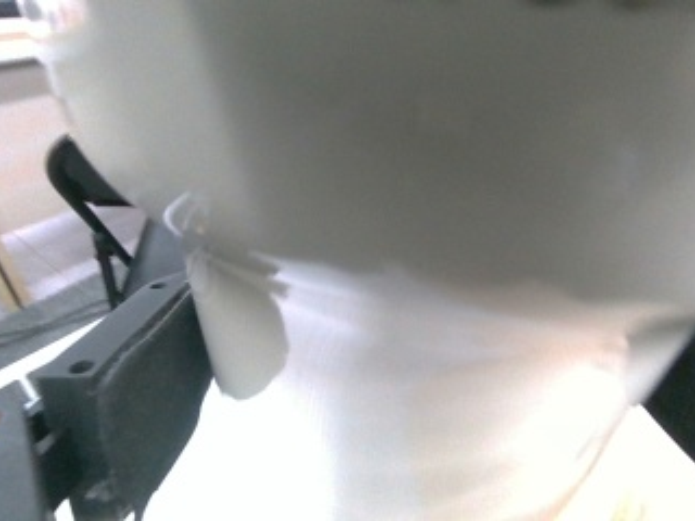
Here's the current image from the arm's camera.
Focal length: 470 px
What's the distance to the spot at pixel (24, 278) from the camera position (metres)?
The depth is 1.454 m.
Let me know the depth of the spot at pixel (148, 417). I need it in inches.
The camera is 2.9 in from the spot at pixel (148, 417).
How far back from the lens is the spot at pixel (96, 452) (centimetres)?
It's about 6.5 cm away.
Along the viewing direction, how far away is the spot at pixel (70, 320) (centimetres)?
Estimated at 143.8 cm.
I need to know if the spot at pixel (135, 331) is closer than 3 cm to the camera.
nope
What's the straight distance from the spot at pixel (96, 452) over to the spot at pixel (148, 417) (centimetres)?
The distance is about 0.9 cm.
